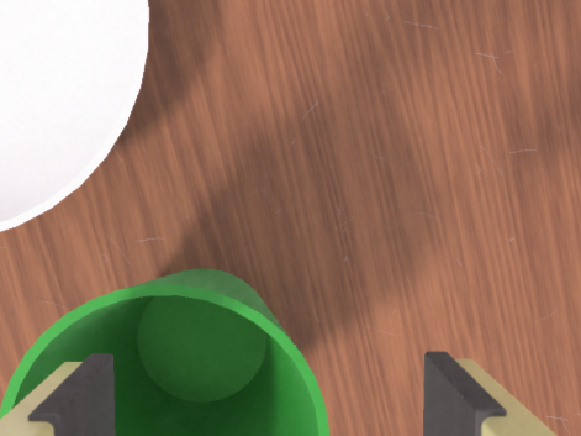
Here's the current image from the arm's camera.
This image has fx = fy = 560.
Say the depth of the cup located at [186, 363]. (in inches) A rough figure will do. Say it as you would aloud.
Ten inches
quick check: pixel [142, 1] or pixel [561, 253] closer to cam?
Pixel [142, 1]
Can you measure the cup located at [186, 363] to pixel [210, 72]? (in inches) A rough figure will do. Say it as you would aloud.
Five inches
Compute the depth of the bowl located at [4, 105] in camera coordinates. (in inches) A rough figure will do. Say it as you would aloud.
Nine inches
Quick check: how far is pixel [164, 182] from the bowl located at [4, 105]? (in inches) A rough figure will do. Say it as you would aloud.
Three inches
